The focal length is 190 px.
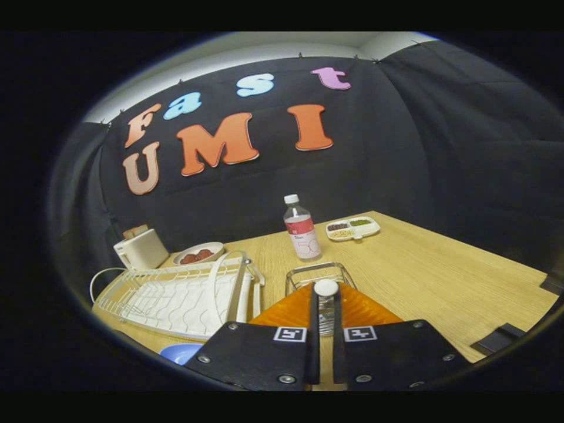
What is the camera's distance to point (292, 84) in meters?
0.658

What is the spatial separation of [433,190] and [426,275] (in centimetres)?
67.9

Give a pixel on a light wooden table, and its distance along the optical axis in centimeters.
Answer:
[438, 276], 23.7 centimeters

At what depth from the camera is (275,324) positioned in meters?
0.082

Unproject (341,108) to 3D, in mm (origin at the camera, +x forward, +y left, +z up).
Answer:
(687, -226, 509)

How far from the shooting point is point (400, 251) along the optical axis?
0.373 meters

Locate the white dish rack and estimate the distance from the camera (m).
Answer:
(174,296), 0.363 m

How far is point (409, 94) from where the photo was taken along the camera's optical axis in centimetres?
59.7

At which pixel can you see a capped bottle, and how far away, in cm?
(300, 227), 41.6 cm

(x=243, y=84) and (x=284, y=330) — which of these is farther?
(x=243, y=84)

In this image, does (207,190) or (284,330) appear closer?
(284,330)

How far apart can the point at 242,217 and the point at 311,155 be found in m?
0.393

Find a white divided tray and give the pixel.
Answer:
(353, 227)

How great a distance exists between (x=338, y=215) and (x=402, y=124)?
23.12 inches

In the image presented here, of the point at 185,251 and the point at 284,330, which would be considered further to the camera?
the point at 185,251

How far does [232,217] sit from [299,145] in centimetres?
42.3

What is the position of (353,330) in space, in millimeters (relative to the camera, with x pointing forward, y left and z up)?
(64, -29, -60)

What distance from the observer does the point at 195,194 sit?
748 mm

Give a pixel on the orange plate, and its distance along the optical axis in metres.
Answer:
(359, 308), 0.090 metres

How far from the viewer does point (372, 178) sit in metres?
0.749

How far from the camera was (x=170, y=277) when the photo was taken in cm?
48.8

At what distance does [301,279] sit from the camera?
0.372 m

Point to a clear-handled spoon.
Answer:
(326, 288)
